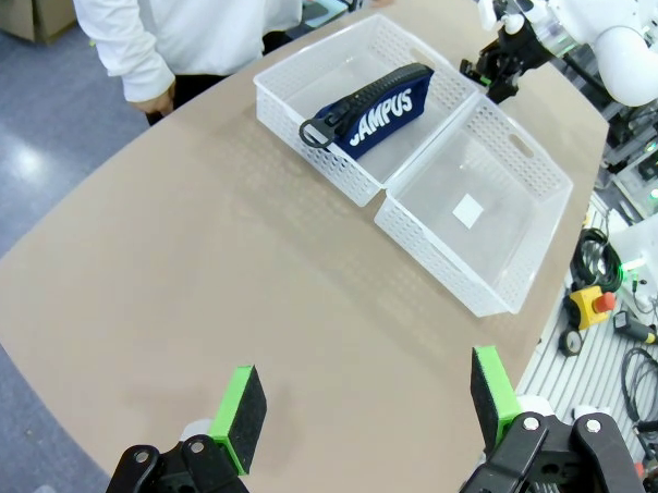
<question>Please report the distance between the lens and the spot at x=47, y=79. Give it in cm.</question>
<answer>145.5 centimeters.</answer>
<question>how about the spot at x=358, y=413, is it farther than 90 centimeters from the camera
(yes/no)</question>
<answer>No.</answer>
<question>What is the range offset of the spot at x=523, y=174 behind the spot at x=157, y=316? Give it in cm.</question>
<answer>20.7 centimeters.</answer>
